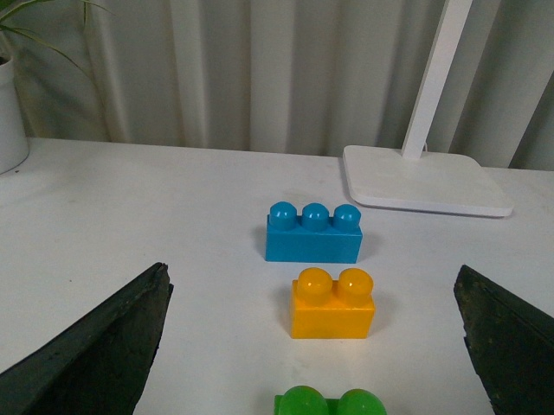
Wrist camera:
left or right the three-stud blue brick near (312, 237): right
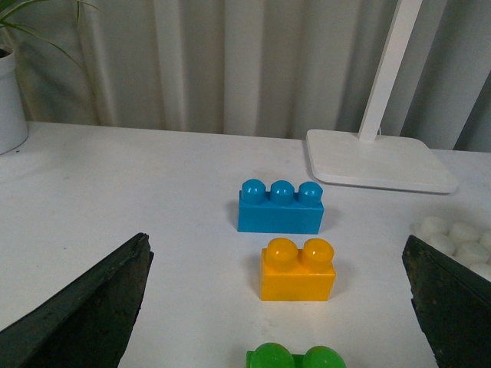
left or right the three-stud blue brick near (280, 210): right
